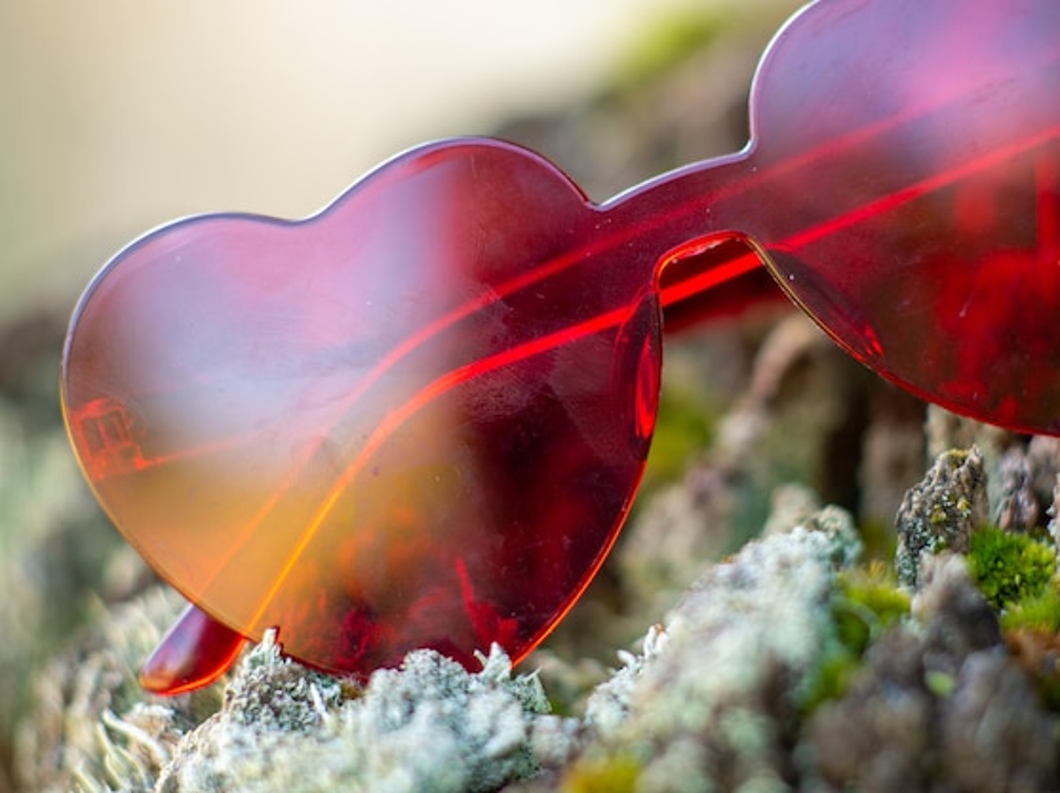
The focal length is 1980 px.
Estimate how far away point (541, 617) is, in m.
0.212
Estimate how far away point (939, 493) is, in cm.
20.1
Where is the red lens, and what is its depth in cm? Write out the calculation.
Position in the image: (377, 411)
Edges: (75, 445), (657, 371)
Size in pixels = sqrt((657 - 75)**2 + (445 - 371)**2) = 587 px
Real size ~ 6.3 cm
Distance from the camera = focal length * real size / size in pixels = 1980 * 6.3 / 587 = 21.3 cm
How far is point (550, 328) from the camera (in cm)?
21.1
